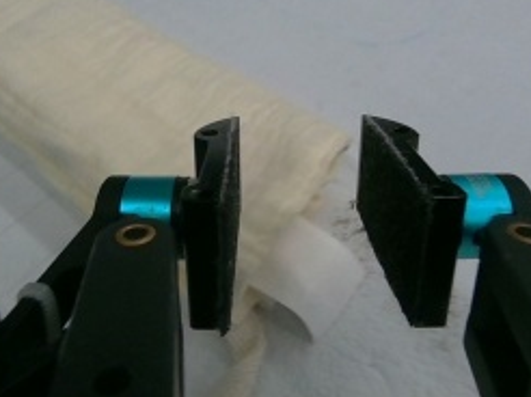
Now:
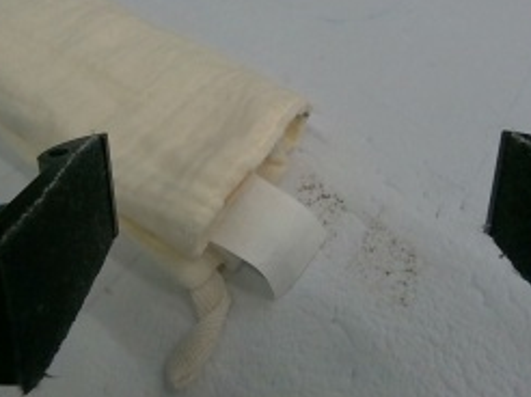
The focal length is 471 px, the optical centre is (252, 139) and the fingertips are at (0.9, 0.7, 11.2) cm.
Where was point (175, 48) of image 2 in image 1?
[214, 80]
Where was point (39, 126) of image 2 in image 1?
[83, 159]
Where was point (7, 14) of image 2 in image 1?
[54, 40]
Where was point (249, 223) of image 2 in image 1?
[288, 265]
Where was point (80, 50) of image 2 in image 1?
[125, 82]
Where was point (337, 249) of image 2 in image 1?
[374, 288]
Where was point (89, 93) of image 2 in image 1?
[133, 130]
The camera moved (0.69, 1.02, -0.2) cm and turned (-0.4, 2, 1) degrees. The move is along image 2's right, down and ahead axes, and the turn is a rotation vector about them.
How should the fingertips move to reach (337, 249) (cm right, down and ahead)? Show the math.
Match in image 1: (374, 288)
Lens distortion: small
Without the rotation = (374, 288) rotated by (0.4, -2, -1) degrees = (359, 281)
Disparity in y = 281 - 249 = 32 px
Pixels from centre = 281 - 139 = 142 px
Depth = (focal length × move down - pixels from centre × move ahead) / disparity = (471 × 1.02 - 142 × (-0.2)) / 32 = (480.42 - (-28.4)) / 32 = 508.82 / 32 = 15.9 cm
Right of the camera = (x - centre x) × depth / focal length = (337 - 252) × 15.9 / 471 = 2.9 cm
Down from the camera = (y - centre y) × depth / focal length = (249 - 139) × 15.9 / 471 = 3.7 cm
From the fingertips = (right, down, depth) - fingertips = (2.9, 3.7, 15.9) - (0.9, 0.7, 11.2) = (2.0, 3.0, 4.7) cm
Is that point where the fingertips would close? no
